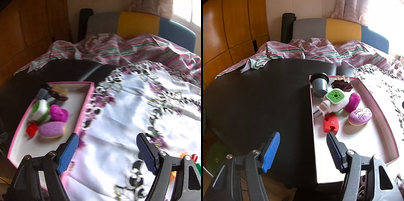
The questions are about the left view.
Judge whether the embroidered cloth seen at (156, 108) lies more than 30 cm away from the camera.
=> No.
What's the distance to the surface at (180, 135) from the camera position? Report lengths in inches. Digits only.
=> 6.9
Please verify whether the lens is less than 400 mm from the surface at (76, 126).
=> Yes.
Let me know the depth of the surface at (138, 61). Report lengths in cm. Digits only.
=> 50.3
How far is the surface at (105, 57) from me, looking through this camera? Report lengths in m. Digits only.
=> 0.547
